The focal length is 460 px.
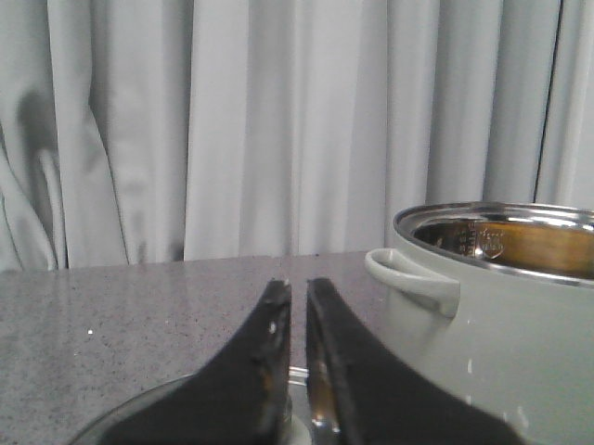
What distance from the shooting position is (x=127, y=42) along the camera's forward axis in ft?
2.01

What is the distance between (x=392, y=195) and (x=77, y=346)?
51.8 cm

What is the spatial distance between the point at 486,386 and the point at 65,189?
1.803 feet

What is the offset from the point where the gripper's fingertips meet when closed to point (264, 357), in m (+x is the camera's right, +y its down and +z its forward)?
(-0.005, -0.008, -0.041)

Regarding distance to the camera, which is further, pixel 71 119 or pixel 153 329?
pixel 71 119

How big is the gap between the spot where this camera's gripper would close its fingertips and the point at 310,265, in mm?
567

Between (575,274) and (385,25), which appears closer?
(575,274)

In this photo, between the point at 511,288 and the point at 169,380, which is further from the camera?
the point at 169,380

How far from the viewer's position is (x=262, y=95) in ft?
2.19

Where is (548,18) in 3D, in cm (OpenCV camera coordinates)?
(42.1, -31.1, 77.3)

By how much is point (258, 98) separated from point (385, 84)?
0.20 meters

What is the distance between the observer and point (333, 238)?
0.74 metres

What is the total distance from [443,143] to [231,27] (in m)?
0.41

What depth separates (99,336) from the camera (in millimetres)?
457

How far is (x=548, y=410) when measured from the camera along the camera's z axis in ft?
0.86

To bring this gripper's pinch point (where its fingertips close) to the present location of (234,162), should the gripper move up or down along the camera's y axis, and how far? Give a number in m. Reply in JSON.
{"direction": "up", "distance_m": 0.093}

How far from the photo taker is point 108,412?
0.33 metres

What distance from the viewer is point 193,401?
6.1 centimetres

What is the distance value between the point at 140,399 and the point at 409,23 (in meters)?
0.63

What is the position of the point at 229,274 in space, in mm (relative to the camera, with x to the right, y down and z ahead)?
(-94, 98, 631)

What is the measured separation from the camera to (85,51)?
1.933 feet

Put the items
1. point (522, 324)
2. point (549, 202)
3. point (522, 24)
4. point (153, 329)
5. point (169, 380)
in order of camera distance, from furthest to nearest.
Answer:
point (549, 202), point (522, 24), point (153, 329), point (169, 380), point (522, 324)

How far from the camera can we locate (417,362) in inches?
12.37

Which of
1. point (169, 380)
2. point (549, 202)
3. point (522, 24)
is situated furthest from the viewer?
point (549, 202)

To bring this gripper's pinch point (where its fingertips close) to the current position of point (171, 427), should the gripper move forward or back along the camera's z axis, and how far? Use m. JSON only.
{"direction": "back", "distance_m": 0.063}

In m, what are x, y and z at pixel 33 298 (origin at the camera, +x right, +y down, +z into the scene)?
(-0.310, 0.111, 0.543)

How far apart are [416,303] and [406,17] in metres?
0.55
